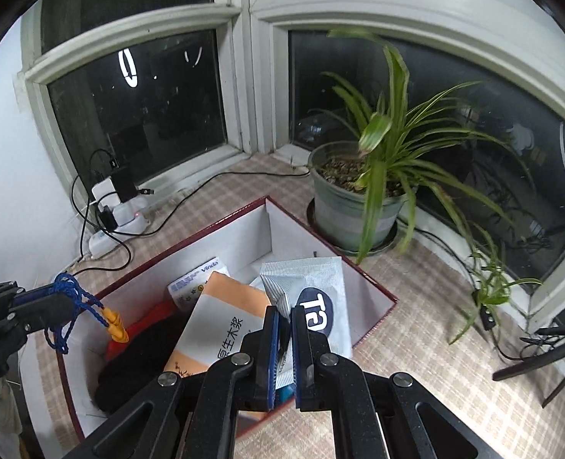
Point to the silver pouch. (318, 292)
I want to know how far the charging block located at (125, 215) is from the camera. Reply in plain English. From the viewpoint of this photo, the charging block located at (125, 215) is 359 millimeters away.
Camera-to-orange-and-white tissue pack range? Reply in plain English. The orange-and-white tissue pack sits 180 millimeters from the camera.
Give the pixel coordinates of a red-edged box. (314, 240)
